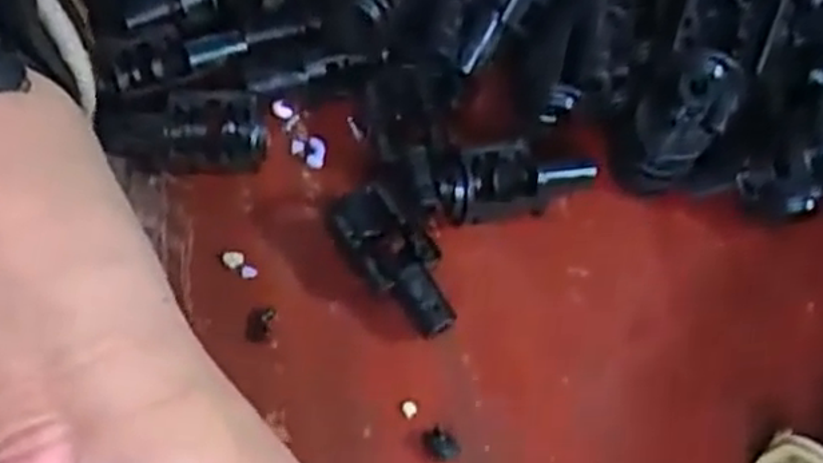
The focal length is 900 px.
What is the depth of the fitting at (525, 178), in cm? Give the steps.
Endpoints: (436, 190), (597, 167)
Real size ≈ 5.7 cm
Size in pixels = √((597 − 436)² + (190 − 167)²) = 163 px
Depth = focal length × real size ÷ size in pixels = 900 × 5.7 ÷ 163 = 31.5 cm
